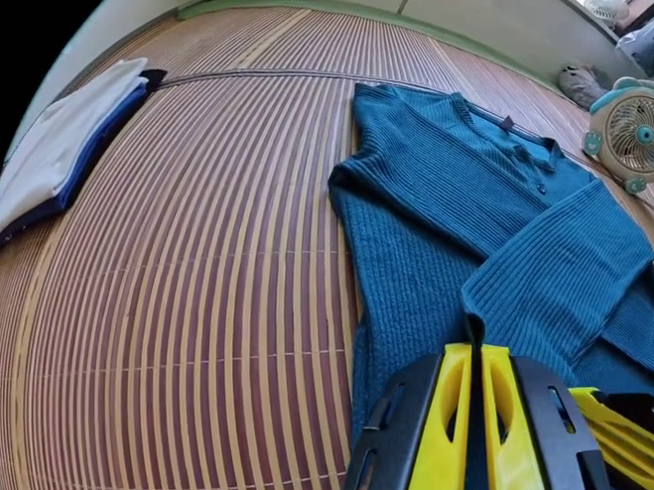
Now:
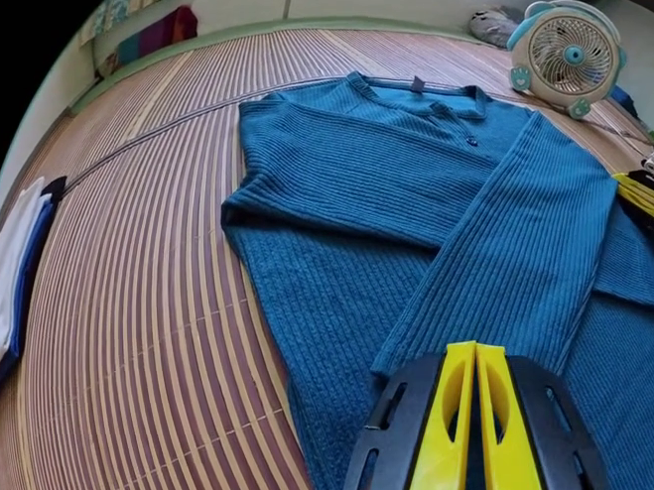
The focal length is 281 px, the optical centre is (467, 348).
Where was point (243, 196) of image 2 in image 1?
[358, 167]
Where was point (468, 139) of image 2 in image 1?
[539, 186]
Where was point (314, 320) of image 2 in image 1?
[394, 289]
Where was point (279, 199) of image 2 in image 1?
[386, 182]
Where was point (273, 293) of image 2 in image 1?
[368, 254]
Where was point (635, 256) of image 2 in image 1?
[650, 326]
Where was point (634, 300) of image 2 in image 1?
[640, 361]
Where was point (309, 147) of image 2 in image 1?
[412, 147]
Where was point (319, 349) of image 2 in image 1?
[394, 312]
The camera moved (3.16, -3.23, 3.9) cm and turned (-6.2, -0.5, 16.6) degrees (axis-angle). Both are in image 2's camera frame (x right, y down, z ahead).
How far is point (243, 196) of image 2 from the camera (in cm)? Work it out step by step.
Same point in image 1: (358, 167)
Lens distortion: too large to triangulate
Depth ≈ 15.8 cm
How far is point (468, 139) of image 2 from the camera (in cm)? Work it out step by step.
Same point in image 1: (539, 186)
Lens distortion: too large to triangulate
Depth ≈ 33.4 cm
